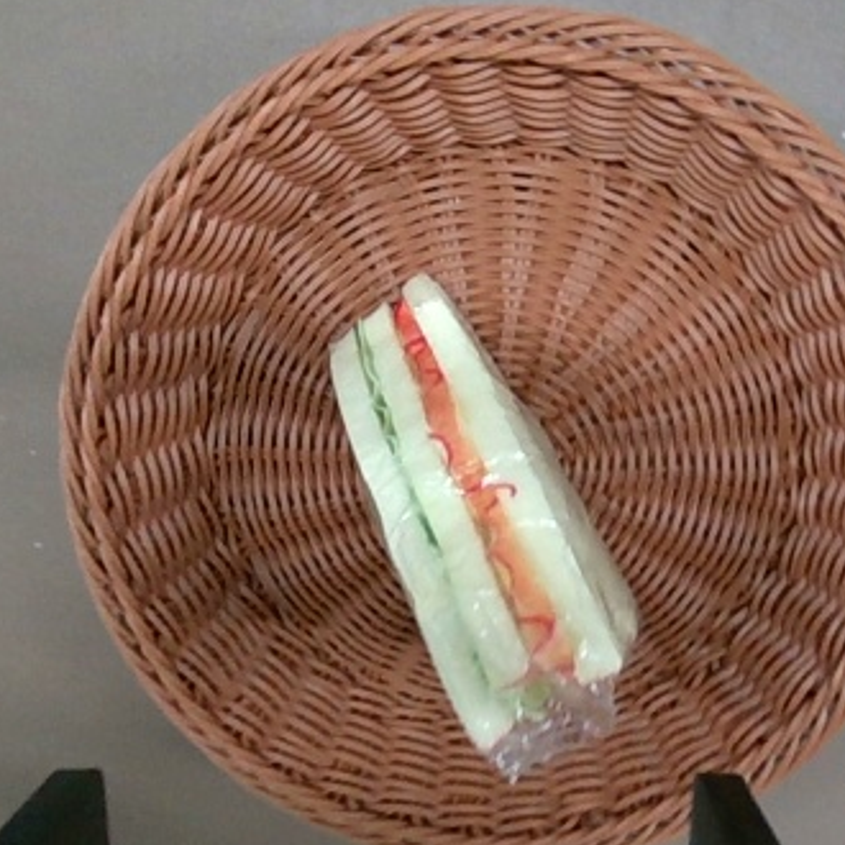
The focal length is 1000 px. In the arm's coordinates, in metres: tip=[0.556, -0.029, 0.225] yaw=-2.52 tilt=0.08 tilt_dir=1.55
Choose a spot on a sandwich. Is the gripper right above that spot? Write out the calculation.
Sandwich: pixel (474, 515)
Where the gripper would land: (455, 556)
Offset right in the picture ≈ 0.005 m
Offset up in the picture ≈ 0.009 m
Picture right, in the arm's axes = (cos(yaw), sin(yaw)) = (cos(-2.52), sin(-2.52)) = (-0.813, -0.582)
Picture up, in the arm's axes = (-sin(yaw), cos(yaw)) = (0.582, -0.813)
Move = offset right × picture right + offset up × picture up = 0.005 × (-0.813, -0.582) + 0.009 × (0.582, -0.813) = (0.001, -0.010) m
Goal = tip + move = (0.556, -0.029) + (0.001, -0.010) = (0.557, -0.039) m
Distance to move = √(0.001² + (-0.010)²) = 0.010 m
Lined up (within 0.02 m)? 0.010 < 0.02, so yes
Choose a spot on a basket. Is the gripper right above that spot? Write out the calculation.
Basket: pixel (756, 331)
Where the gripper would land: (455, 556)
Offset right in the picture ≈ 0.101 m
Offset up in the picture ≈ 0.053 m
Picture right, in the arm's axes = (cos(yaw), sin(yaw)) = (cos(-2.52), sin(-2.52)) = (-0.813, -0.582)
Picture up, in the arm's axes = (-sin(yaw), cos(yaw)) = (0.582, -0.813)
Move = offset right × picture right + offset up × picture up = 0.101 × (-0.813, -0.582) + 0.053 × (0.582, -0.813) = (-0.051, -0.102) m
Goal = tip + move = (0.556, -0.029) + (-0.051, -0.102) = (0.505, -0.131) m
Distance to move = √((-0.051)² + (-0.102)²) = 0.114 m
Lined up (within 0.02 m)? 0.114 ≥ 0.02, so no
